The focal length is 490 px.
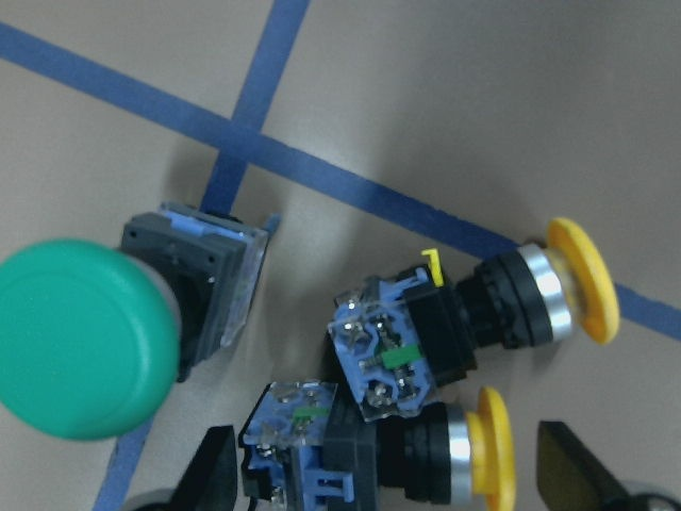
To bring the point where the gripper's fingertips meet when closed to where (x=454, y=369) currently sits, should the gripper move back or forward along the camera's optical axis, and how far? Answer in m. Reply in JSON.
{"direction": "back", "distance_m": 0.019}

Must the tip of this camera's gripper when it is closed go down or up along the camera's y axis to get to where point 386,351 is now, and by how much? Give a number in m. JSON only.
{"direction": "up", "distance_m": 0.030}

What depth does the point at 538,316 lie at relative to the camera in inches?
5.43

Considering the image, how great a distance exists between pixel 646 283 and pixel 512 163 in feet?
0.208

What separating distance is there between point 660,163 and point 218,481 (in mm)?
165

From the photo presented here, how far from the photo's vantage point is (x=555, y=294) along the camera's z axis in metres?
0.137

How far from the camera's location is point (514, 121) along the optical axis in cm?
15.7

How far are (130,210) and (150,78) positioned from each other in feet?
0.139

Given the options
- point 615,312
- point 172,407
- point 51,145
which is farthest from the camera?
point 172,407

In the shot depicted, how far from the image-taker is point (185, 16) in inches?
5.88

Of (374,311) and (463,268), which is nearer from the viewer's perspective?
(374,311)

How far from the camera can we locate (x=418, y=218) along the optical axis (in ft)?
0.534

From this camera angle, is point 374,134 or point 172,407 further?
point 172,407

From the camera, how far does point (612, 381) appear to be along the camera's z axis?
0.176 m

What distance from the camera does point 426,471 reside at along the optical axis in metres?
0.145

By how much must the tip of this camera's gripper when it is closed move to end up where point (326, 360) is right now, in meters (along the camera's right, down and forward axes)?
(-0.019, -0.021, 0.013)

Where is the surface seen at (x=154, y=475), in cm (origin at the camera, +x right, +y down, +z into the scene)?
(-7.0, 8.1, 18.3)

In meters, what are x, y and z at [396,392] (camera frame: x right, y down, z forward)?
(0.015, 0.039, 0.144)

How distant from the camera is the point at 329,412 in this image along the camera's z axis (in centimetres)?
14.7

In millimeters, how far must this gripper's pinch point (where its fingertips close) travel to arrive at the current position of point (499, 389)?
47

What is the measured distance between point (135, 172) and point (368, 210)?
7.6 centimetres

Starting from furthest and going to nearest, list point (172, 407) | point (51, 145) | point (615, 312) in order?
point (172, 407)
point (51, 145)
point (615, 312)

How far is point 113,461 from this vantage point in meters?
0.182

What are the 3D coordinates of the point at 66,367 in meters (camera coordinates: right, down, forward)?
(-0.049, 0.019, 0.087)

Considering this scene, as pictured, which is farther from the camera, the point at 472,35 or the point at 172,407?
the point at 172,407

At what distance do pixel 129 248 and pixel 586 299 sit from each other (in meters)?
0.123
